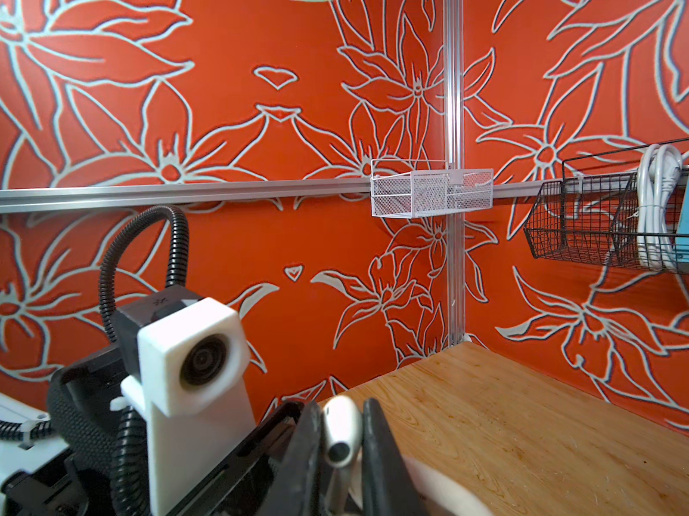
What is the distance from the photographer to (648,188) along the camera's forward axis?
41.7cm

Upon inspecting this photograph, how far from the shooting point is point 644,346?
529 mm

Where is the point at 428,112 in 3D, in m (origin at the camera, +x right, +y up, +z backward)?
(0.224, 0.365, -0.763)

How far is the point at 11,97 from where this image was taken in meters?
0.392

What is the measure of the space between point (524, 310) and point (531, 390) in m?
0.177

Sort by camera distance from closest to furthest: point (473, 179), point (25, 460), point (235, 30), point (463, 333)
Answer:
point (25, 460)
point (235, 30)
point (473, 179)
point (463, 333)

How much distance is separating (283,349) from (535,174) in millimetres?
660

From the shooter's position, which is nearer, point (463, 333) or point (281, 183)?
point (281, 183)

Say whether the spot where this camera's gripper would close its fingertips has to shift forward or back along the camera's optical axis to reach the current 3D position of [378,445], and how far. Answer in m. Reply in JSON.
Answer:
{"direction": "back", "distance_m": 0.023}

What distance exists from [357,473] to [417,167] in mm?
773

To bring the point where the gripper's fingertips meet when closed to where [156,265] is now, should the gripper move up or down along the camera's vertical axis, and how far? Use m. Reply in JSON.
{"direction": "up", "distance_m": 0.037}

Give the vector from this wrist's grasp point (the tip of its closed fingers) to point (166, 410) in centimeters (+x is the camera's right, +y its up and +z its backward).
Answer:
(-5.9, -0.1, -0.4)

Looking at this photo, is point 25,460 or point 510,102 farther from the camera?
point 510,102

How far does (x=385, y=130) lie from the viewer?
700 millimetres

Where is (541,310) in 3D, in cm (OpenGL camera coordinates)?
(45.3, -11.3, -67.5)

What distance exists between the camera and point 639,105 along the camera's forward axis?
0.483 metres

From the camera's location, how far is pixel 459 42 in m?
0.750

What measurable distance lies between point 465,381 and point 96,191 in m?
0.764

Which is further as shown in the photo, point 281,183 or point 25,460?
point 281,183

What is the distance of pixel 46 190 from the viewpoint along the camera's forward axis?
404 millimetres

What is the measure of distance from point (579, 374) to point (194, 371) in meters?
0.780

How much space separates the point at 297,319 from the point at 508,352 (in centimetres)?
55.1

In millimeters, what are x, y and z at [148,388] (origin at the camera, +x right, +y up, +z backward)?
(-70, -44, -105)

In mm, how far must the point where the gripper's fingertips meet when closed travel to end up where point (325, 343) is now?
601

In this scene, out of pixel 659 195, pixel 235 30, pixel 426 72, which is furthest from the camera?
pixel 426 72

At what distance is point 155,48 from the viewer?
0.463 m

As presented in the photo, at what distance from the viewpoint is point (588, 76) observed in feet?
1.758
